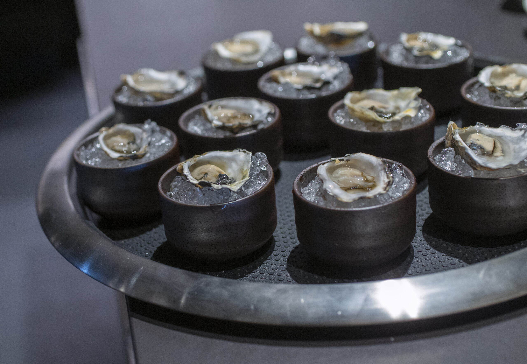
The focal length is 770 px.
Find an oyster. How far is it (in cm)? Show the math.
Position in the image: (383, 104)
Opposite edges: (345, 105), (420, 102)
Size in pixels = sqrt((420 - 345)^2 + (105 - 102)^2) = 75 px
Real size: about 7.2 cm
Distance = focal length * real size / size in pixels = 770 * 7.2 / 75 = 73.9 cm
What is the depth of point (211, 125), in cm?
74.5
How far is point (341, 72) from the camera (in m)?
0.847
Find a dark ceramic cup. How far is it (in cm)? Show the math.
Position in the image: (354, 226)
Opposite edges: (295, 222), (414, 232)
Size in pixels = sqrt((414 - 295)^2 + (232 - 222)^2) = 119 px
Real size: about 9.3 cm
Distance = focal length * real size / size in pixels = 770 * 9.3 / 119 = 60.2 cm
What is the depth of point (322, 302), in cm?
56.0
